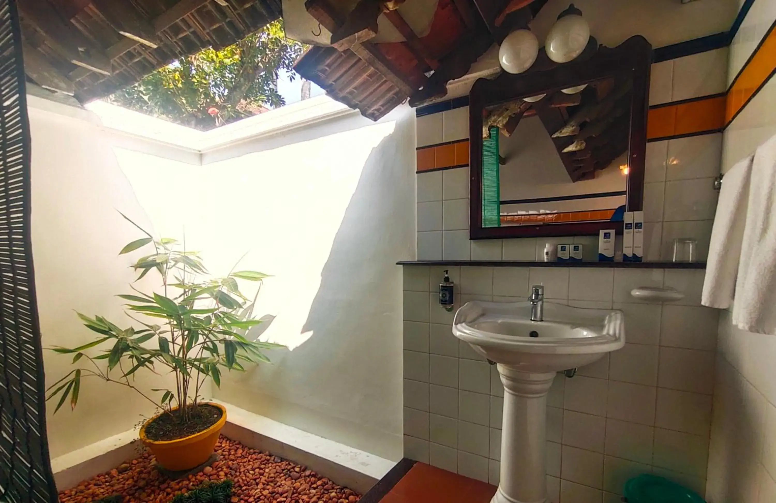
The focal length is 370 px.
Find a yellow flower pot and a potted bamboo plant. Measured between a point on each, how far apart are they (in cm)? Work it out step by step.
Yellow flower pot: at (185, 445), depth ≈ 166.6 cm
Potted bamboo plant: at (174, 347), depth ≈ 189.3 cm
Difference across the image ≈ 41.9 cm
Depth difference = 189.3 − 166.6 = 22.7 cm
Distance = √(difference across the image² + depth difference²) = √(41.9² + 22.7²) = 47.7 cm
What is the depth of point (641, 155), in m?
1.221
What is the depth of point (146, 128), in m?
1.993
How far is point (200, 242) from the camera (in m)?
2.280
